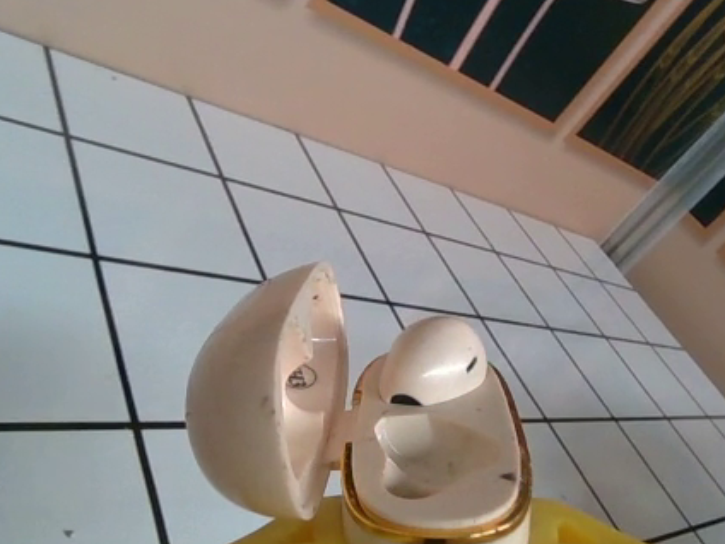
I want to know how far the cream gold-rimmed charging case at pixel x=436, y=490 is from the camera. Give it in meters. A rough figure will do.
0.08 m
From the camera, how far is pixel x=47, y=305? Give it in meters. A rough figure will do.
0.30 m
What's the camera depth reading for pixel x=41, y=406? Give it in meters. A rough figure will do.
0.27 m
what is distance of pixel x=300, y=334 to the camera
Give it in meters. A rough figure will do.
0.09 m
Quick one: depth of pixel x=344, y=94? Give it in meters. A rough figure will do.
0.58 m
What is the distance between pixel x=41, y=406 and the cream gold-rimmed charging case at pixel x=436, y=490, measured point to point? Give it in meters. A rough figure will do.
0.23 m
